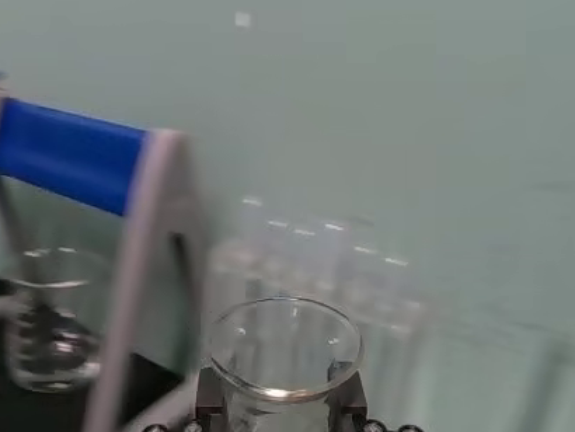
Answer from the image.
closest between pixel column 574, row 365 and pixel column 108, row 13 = pixel column 574, row 365
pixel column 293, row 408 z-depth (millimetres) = 146
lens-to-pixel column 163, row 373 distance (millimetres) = 579
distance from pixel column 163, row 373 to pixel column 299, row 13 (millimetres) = 384
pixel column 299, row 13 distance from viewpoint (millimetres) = 429
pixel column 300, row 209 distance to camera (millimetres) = 466
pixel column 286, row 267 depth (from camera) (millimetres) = 418
